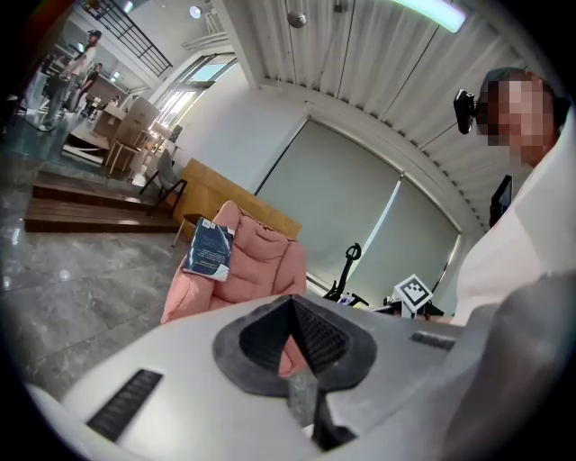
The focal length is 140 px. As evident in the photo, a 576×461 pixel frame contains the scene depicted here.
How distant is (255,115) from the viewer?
1.741m

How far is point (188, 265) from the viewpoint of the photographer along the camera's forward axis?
1.442 feet

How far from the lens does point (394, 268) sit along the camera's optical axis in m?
1.712

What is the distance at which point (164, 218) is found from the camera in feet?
4.850

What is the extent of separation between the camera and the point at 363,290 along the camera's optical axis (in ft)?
5.720

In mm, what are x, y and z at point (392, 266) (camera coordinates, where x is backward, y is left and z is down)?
(-1716, -1551, 521)

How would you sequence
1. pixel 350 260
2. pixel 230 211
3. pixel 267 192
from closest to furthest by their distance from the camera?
1. pixel 230 211
2. pixel 350 260
3. pixel 267 192

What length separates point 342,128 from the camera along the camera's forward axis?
1763 millimetres

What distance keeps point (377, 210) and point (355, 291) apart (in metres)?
1.205

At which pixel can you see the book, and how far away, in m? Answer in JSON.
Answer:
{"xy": [210, 248], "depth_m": 0.532}

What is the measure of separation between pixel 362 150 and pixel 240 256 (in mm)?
2238

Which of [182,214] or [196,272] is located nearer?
[196,272]

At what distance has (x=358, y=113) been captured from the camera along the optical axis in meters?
1.523

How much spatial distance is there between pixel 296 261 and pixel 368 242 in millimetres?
1379

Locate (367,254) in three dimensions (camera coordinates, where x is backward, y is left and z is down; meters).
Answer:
(-1.755, -1.114, 0.328)

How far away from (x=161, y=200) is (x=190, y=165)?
2.430 feet

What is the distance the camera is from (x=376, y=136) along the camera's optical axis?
1.550 metres

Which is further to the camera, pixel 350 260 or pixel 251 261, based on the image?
pixel 350 260
